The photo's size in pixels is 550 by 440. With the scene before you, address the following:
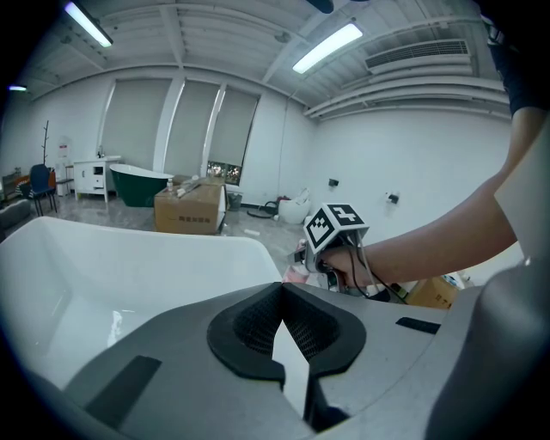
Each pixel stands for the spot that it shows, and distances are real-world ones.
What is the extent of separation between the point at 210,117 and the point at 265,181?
189.6cm

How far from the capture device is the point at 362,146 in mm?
1881

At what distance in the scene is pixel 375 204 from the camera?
1716mm

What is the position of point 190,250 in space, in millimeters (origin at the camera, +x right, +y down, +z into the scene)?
(-394, 139, 509)

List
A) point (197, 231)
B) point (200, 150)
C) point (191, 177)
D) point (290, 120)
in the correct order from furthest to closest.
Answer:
point (290, 120) → point (200, 150) → point (191, 177) → point (197, 231)

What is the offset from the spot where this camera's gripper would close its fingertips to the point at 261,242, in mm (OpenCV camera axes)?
(-236, 267, 1653)

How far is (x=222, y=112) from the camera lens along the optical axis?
87.07 inches

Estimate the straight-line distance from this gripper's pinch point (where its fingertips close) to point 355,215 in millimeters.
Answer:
167

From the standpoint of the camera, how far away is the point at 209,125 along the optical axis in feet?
7.179

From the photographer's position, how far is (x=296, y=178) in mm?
3234

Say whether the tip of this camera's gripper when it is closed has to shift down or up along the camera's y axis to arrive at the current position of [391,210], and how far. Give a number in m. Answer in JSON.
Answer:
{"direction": "up", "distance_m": 0.188}

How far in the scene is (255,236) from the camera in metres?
1.874

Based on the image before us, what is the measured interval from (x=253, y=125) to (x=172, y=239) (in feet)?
9.971

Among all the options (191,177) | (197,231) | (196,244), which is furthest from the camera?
(191,177)

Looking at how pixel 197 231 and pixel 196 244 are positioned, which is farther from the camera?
pixel 197 231

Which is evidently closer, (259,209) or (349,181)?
(349,181)

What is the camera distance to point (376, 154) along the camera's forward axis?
1.659m

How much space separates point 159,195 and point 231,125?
223.6 cm

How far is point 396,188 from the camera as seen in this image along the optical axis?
4.659 ft

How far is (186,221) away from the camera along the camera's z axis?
134.9cm

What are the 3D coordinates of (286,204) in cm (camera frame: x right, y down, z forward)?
(17.9, -31.3, 273.7)

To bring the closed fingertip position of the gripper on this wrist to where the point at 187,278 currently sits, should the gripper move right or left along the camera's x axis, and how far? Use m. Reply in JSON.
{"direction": "left", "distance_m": 0.426}

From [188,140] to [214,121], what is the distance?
672 mm

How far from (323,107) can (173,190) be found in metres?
3.249

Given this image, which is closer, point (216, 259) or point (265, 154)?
point (216, 259)

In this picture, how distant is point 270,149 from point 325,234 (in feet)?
10.260

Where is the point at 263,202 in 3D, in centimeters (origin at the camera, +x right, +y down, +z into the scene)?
(-37.1, -43.4, 321.4)
